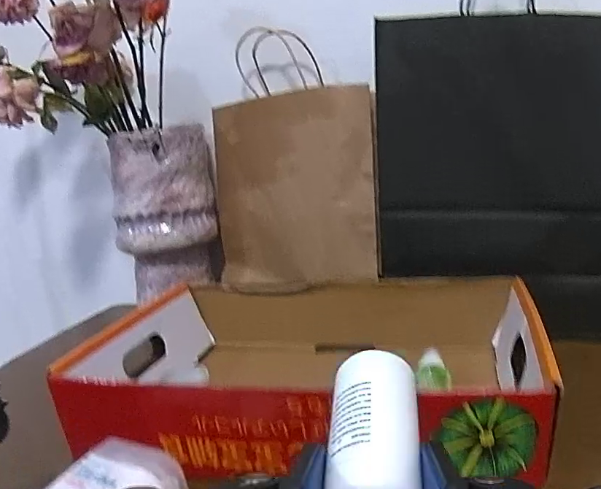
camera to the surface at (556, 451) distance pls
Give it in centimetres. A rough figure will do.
around 31 centimetres

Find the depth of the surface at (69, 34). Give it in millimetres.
around 530 millimetres

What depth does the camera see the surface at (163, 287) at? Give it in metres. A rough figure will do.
around 0.67 metres

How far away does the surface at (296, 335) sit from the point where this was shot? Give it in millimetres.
around 545 millimetres

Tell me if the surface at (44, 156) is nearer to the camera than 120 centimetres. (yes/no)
yes

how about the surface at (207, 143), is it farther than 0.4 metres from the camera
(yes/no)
yes

